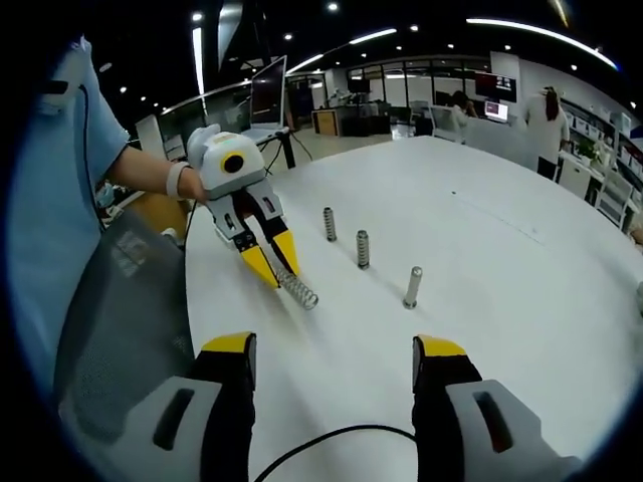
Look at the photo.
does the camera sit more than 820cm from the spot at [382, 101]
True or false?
False.
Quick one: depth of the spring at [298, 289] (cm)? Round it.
19
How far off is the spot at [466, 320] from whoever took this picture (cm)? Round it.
20
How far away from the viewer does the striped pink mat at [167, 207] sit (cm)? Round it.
Not in view.
